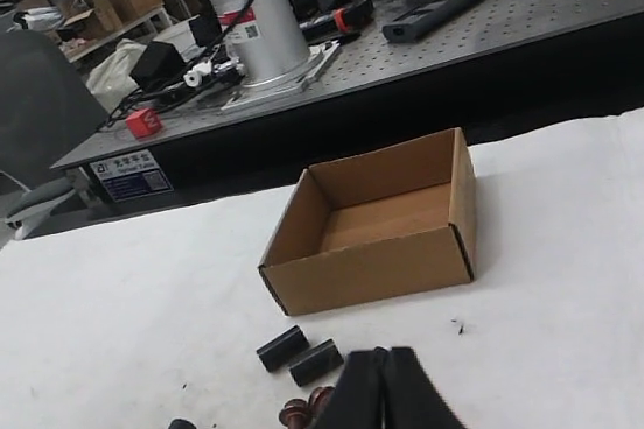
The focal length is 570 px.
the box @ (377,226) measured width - 151 millimeters
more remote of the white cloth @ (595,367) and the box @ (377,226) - the box
